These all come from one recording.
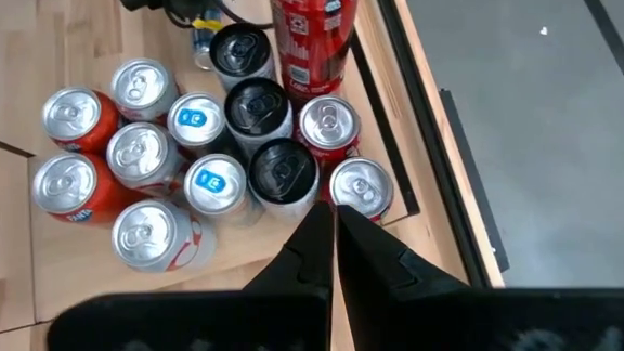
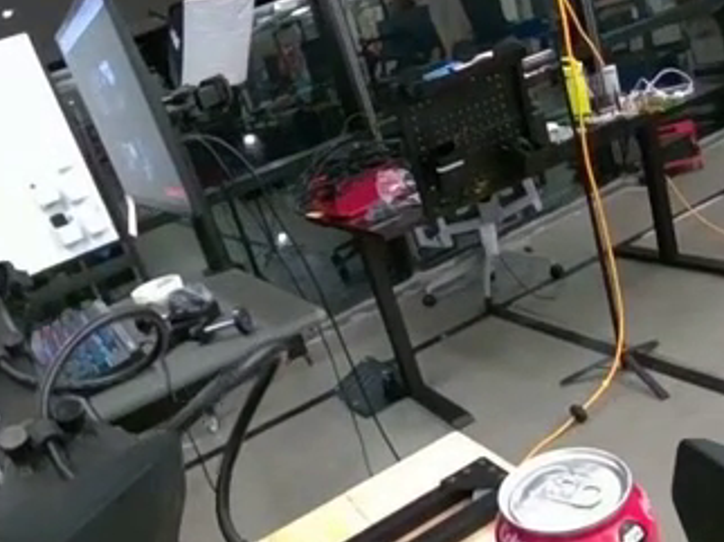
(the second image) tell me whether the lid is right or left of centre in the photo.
Right

